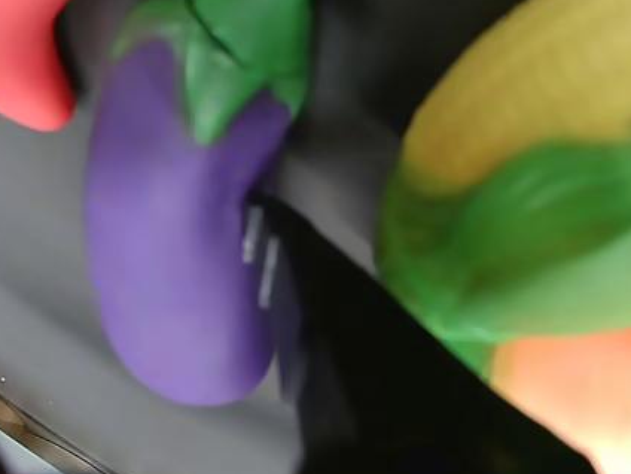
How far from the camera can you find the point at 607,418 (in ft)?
0.393

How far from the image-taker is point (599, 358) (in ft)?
0.393

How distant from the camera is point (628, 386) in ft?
0.394

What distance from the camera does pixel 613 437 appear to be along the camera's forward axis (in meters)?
0.121

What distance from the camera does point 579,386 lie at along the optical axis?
0.119 meters
